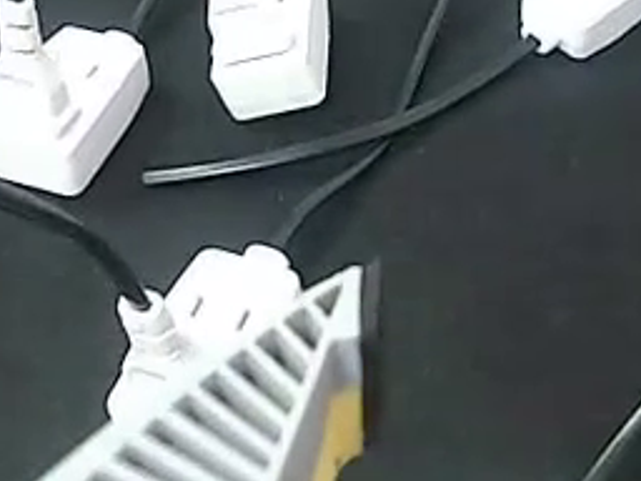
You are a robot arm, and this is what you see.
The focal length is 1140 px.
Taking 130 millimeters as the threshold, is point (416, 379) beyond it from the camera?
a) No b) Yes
b
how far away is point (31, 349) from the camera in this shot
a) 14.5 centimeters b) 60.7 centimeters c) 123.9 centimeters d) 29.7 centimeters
d
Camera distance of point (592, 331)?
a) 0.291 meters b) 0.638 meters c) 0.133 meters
a
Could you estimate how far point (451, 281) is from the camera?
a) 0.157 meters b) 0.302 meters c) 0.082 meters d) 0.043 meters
b
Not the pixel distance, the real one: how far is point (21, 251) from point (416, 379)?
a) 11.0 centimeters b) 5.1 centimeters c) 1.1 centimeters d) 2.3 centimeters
a
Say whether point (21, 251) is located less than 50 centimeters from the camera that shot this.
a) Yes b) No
a
